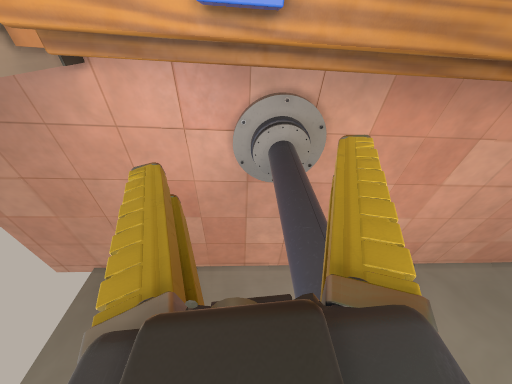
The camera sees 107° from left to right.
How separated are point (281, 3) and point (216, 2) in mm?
67

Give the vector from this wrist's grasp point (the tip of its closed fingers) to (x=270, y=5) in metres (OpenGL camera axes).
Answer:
(0.018, 0.179, -0.051)

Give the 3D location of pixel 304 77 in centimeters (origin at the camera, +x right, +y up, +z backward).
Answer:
(23.6, 55.8, -92.8)

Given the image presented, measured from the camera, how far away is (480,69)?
0.318 metres

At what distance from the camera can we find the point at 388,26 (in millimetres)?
239

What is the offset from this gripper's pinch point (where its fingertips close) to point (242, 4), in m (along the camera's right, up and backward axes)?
(-0.011, 0.179, -0.050)

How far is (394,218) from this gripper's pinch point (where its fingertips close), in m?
0.096

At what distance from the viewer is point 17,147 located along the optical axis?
1089mm

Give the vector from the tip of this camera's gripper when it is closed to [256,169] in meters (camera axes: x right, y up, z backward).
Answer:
(0.006, 0.128, -1.056)

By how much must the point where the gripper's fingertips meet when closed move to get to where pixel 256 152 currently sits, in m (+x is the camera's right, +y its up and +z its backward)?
(0.006, 0.198, -0.875)

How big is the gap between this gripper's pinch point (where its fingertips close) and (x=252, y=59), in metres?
0.243

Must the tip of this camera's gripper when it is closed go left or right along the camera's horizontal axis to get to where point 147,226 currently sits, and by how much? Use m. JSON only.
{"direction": "left", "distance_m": 0.045}

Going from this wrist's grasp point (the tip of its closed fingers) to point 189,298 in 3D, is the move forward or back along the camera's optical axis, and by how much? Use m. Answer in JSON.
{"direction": "back", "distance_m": 0.057}

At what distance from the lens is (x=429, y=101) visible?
1.027 meters

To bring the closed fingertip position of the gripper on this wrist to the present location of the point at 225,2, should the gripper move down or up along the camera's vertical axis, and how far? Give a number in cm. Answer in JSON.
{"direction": "up", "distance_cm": 17.9}

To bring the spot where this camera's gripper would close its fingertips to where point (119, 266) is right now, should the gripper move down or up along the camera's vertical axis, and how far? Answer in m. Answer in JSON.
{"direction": "down", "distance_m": 0.041}

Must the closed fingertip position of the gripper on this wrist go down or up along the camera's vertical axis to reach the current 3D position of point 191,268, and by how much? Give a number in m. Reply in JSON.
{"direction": "down", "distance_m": 0.055}

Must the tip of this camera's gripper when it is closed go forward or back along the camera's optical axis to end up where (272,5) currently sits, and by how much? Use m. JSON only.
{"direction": "forward", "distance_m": 0.051}
